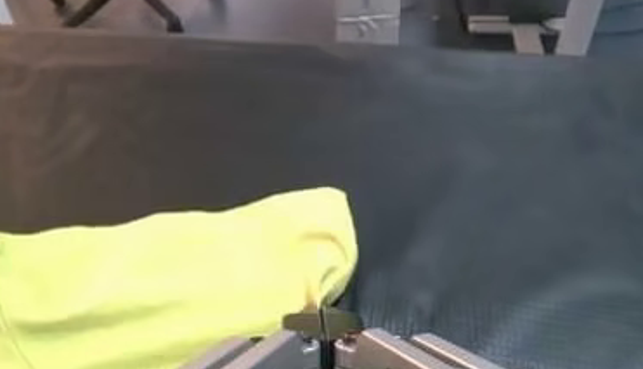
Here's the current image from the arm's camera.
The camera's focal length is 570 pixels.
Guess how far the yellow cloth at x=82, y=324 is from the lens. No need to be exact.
24 centimeters

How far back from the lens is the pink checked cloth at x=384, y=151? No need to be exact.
I can't spot any pink checked cloth.

